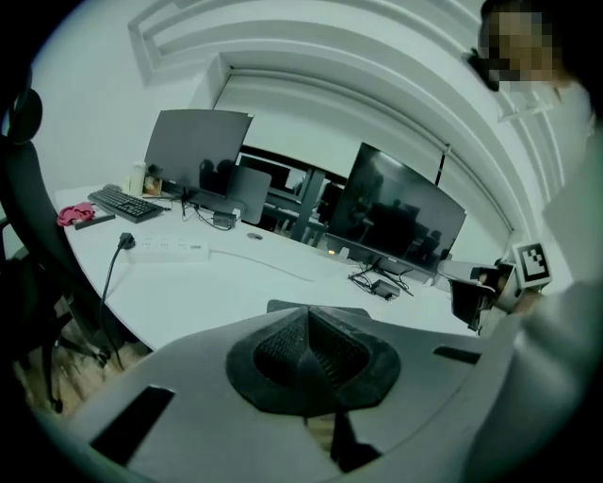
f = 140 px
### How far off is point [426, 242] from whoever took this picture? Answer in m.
0.497 m

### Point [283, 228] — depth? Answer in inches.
39.7 in

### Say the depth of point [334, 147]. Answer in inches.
30.5 in

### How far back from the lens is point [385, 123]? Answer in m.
0.698 m

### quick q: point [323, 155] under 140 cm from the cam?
yes

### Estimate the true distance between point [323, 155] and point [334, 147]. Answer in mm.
87 mm

